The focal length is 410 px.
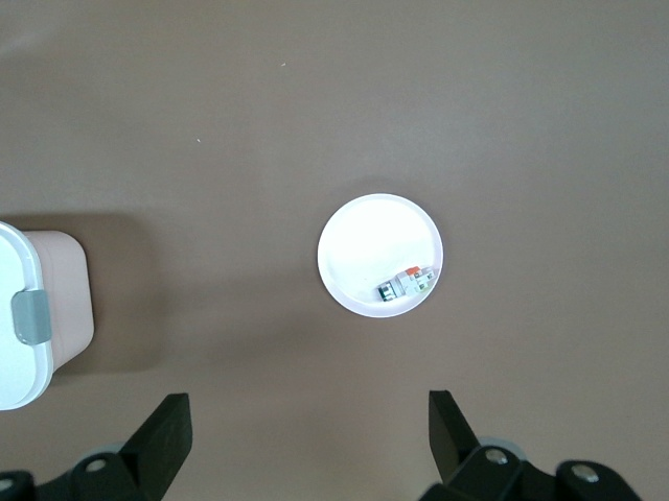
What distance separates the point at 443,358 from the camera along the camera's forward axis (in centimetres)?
63.1

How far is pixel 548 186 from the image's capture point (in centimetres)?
59.5

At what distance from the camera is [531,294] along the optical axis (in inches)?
24.21

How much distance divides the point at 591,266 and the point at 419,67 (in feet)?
1.29

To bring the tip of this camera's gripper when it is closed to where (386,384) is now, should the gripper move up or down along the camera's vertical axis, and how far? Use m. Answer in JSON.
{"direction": "down", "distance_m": 0.150}

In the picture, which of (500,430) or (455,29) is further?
(500,430)

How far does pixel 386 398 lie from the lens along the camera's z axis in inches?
25.24

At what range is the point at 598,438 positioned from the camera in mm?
640

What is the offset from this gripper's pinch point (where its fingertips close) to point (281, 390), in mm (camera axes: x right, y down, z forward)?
(-77, 162, 481)

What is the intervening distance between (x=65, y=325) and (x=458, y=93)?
641 millimetres

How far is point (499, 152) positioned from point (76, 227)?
25.62 inches

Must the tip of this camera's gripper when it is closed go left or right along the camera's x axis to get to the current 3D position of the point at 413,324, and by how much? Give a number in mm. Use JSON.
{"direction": "right", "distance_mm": 129}

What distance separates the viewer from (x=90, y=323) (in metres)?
0.62

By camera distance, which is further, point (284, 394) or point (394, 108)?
point (284, 394)

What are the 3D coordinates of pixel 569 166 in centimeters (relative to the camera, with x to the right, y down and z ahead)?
(34.2, -12.6, 59.1)

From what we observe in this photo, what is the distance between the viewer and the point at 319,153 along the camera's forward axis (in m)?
0.60

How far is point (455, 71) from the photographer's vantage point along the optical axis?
58.0 centimetres

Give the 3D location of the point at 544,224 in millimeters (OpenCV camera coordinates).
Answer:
(310, -41, 602)

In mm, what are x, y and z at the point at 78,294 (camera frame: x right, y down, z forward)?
(-378, 63, 588)

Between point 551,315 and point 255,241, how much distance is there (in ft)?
1.53

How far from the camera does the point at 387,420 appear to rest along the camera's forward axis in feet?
2.12

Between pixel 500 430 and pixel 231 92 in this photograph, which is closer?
pixel 231 92

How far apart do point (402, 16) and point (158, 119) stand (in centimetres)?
38.7

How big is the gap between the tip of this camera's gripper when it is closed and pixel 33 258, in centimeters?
47.2

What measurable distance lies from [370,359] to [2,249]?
1.649 feet
